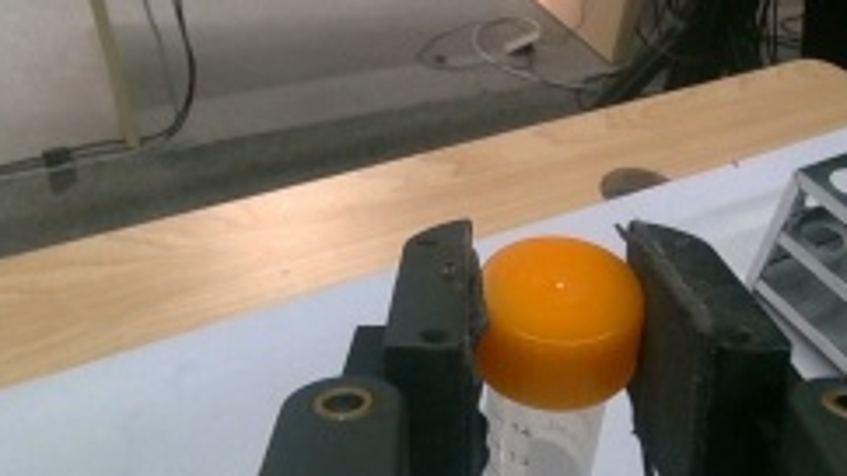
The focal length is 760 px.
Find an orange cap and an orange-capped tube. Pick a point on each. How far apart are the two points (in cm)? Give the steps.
Orange cap: at (561, 292), depth ≈ 8.9 cm
Orange-capped tube: at (558, 348), depth ≈ 8.5 cm
Gap across the image ≈ 0.6 cm
Depth gap = 8.9 − 8.5 = 0.4 cm
Distance = √(gap across the image² + depth gap²) = √(0.6² + 0.4²) = 0.7 cm
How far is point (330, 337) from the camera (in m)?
0.326
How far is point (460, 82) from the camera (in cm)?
178.5
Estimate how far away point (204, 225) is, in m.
0.399
